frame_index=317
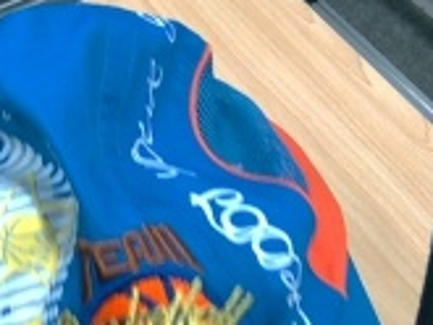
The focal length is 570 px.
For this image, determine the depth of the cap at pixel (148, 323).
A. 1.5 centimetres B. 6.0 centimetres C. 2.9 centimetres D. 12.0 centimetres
D. 12.0 centimetres
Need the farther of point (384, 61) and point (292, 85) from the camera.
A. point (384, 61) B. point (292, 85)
A. point (384, 61)
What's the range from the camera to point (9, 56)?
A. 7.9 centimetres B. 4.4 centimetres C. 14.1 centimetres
C. 14.1 centimetres
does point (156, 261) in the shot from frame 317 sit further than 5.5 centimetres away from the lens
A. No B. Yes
B. Yes
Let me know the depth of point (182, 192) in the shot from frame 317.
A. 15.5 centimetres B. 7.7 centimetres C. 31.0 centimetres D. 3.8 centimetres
A. 15.5 centimetres
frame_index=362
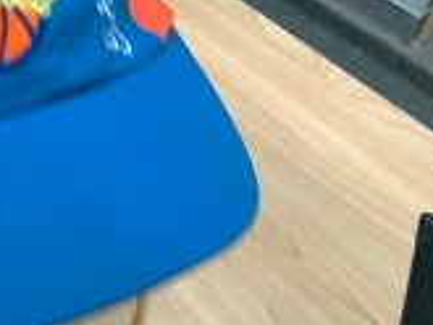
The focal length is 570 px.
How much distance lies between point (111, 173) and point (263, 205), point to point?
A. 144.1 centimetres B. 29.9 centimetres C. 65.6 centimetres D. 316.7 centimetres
B. 29.9 centimetres
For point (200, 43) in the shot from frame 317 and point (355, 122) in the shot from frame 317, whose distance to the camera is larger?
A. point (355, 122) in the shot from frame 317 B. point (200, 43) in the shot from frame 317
A. point (355, 122) in the shot from frame 317
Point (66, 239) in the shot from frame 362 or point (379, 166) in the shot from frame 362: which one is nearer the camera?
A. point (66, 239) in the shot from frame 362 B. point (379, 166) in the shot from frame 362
A. point (66, 239) in the shot from frame 362
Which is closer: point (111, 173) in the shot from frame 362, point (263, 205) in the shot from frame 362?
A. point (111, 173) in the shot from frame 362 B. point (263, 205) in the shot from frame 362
A. point (111, 173) in the shot from frame 362
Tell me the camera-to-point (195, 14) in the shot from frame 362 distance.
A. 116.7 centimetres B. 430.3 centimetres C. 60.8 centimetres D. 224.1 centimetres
C. 60.8 centimetres
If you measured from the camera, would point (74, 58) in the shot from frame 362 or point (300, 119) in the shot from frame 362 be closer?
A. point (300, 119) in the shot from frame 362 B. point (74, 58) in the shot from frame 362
B. point (74, 58) in the shot from frame 362
